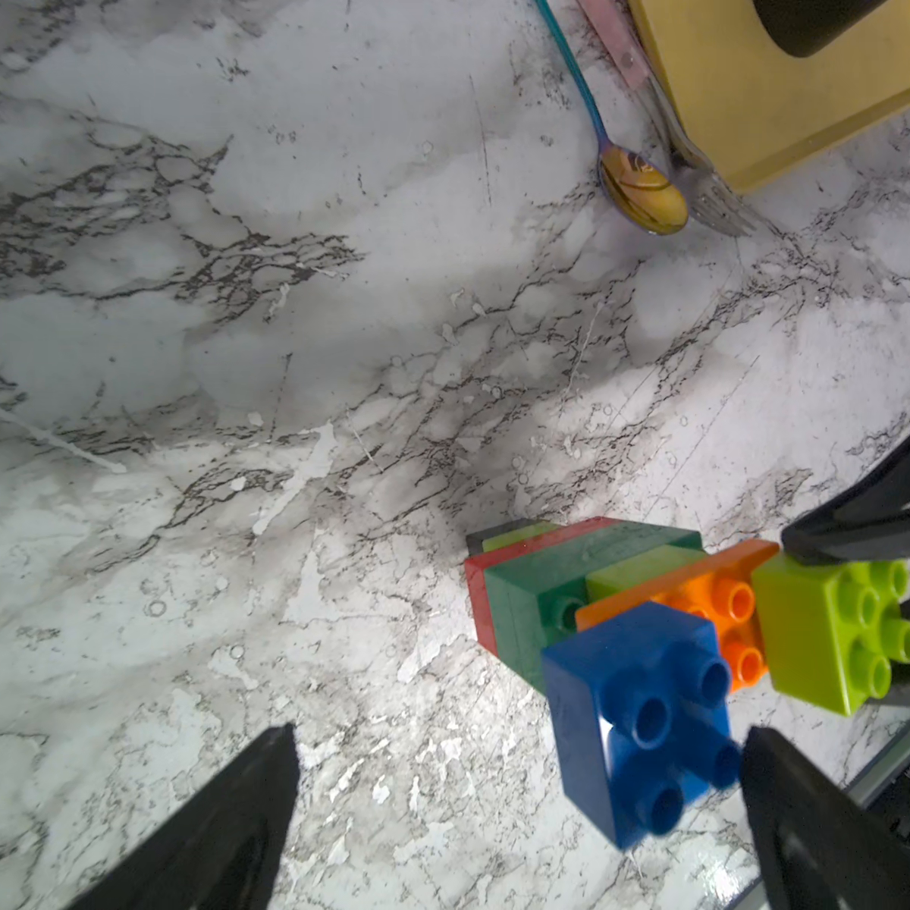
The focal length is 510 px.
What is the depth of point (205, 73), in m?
0.178
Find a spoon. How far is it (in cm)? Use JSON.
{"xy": [639, 187], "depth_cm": 24.9}
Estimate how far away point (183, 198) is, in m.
0.176
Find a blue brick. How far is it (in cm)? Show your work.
Location: (654, 658)
Opposite edges: (557, 753), (726, 695)
Size in pixels = √((726 − 557)² + (753 − 695)²) = 179 px
Actual size ≈ 3.3 cm
Depth = focal length × actual size ÷ size in pixels = 510 × 3.3 ÷ 179 = 9.4 cm
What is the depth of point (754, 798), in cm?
7.6
